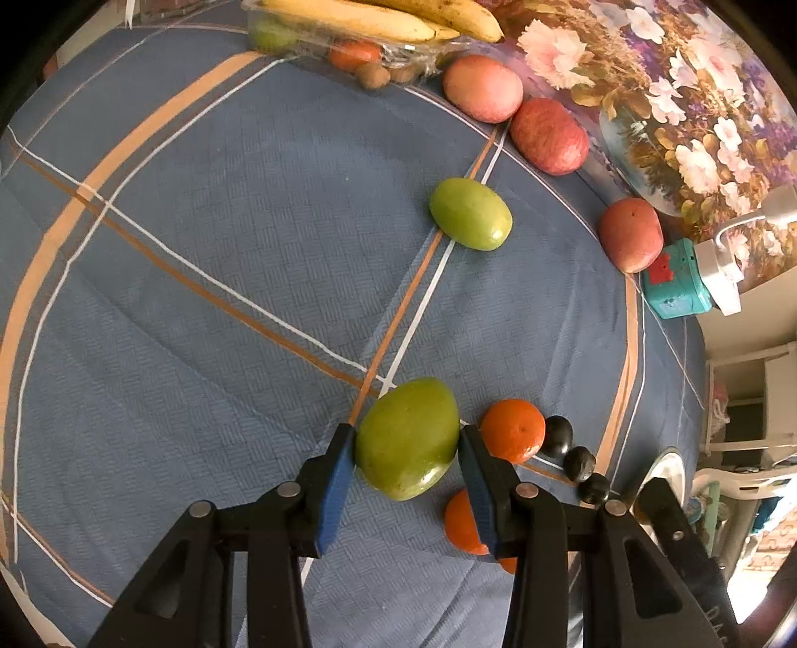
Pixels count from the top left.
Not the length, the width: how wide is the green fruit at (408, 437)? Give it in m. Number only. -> 0.04
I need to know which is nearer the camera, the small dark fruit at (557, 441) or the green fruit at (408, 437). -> green fruit
